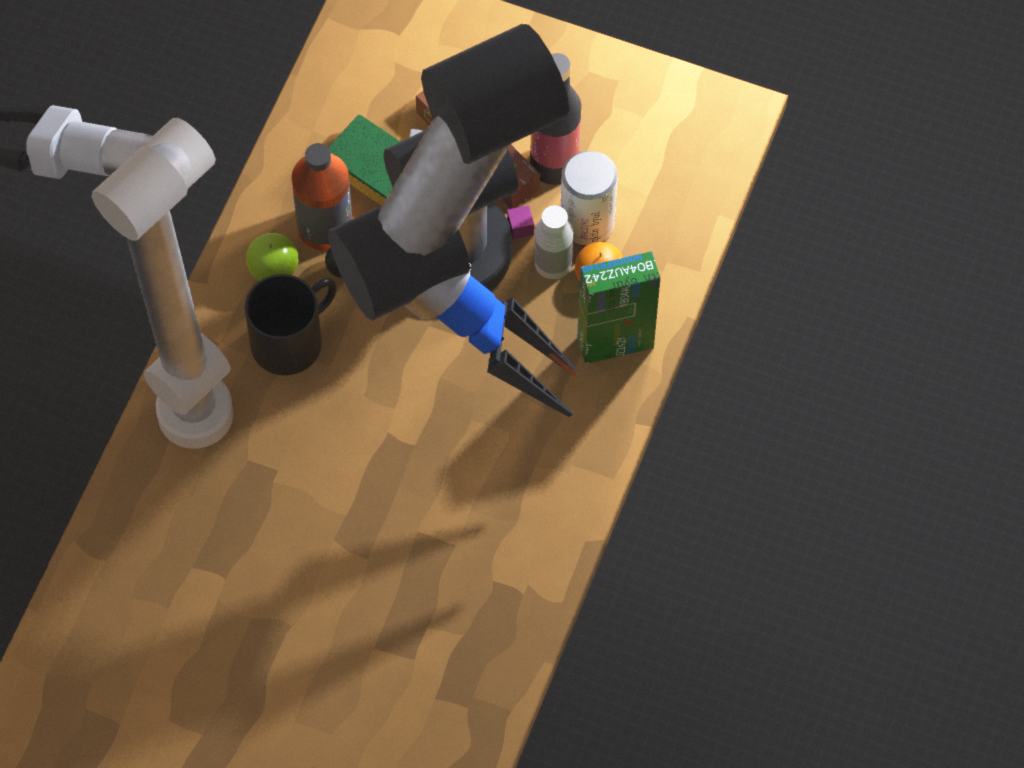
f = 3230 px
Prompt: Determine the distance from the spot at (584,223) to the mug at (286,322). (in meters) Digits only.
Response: 0.37

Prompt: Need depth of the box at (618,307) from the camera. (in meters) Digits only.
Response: 3.73

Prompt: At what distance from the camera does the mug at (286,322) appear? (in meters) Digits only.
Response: 3.86

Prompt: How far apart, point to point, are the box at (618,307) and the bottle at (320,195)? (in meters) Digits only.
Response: 0.38

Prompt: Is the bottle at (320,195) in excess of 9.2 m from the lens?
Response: no

